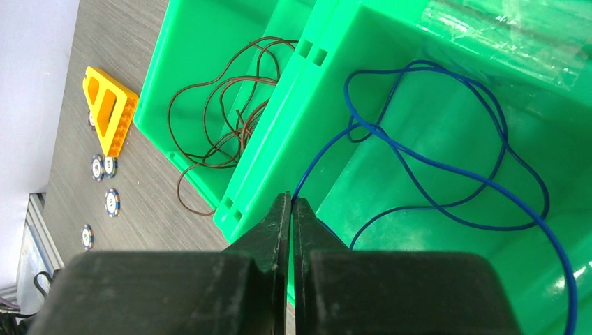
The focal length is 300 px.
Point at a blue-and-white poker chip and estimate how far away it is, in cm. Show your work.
Location: (112, 195)
Edges: (112, 188), (112, 216)
Span in the image = 216 − 188 = 28 px
Physical span ≈ 4.0 cm
Depth = focal length × physical span / span in the image = 300 × 4.0 / 28 = 42.9 cm
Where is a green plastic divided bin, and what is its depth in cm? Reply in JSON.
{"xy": [371, 34], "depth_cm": 13.2}
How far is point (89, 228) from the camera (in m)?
0.472
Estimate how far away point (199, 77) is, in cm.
22.9
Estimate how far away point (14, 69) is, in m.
0.520
